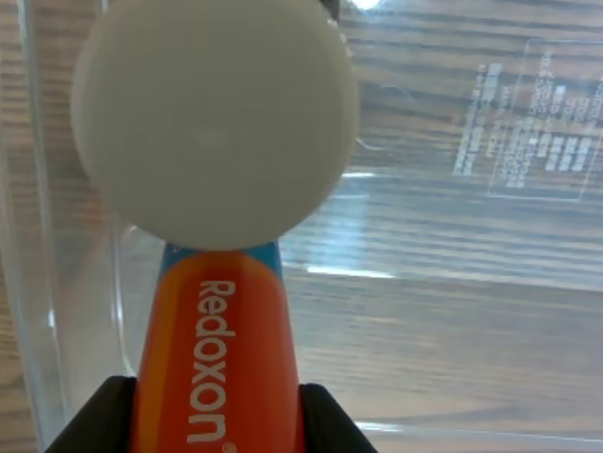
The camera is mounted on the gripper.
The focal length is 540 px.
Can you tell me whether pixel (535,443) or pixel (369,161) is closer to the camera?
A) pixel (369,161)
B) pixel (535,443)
A
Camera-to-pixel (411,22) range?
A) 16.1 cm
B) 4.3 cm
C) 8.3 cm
A
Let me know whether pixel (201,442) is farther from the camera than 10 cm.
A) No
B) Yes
A
